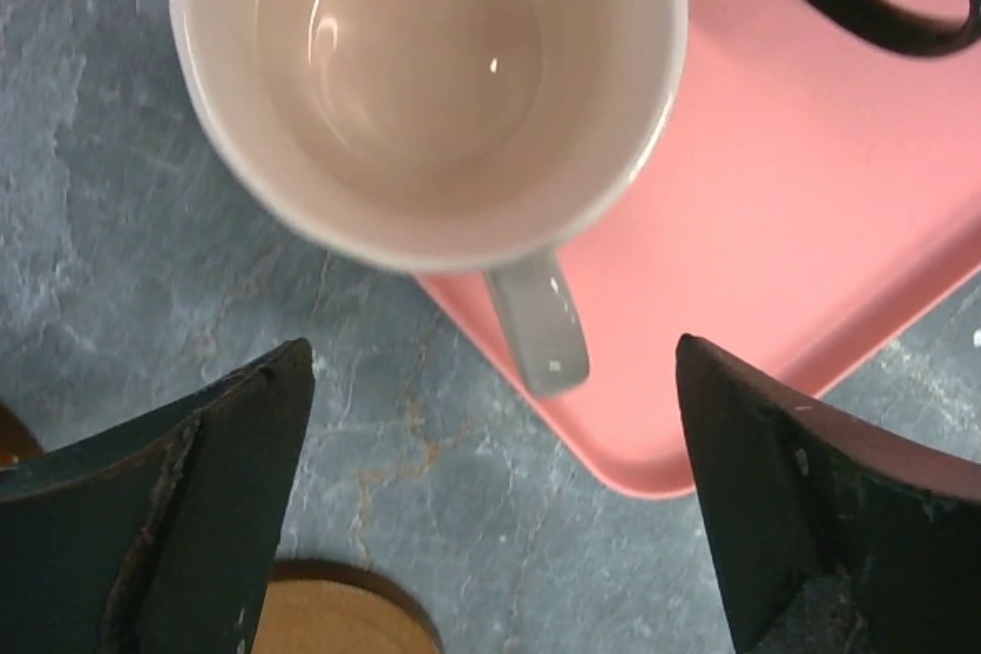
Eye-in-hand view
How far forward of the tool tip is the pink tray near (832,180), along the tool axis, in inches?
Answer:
3.4
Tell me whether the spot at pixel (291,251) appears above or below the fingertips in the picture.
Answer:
above
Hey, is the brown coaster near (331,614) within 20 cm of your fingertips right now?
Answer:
yep
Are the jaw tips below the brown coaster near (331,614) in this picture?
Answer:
nope
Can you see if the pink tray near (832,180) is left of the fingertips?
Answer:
nope
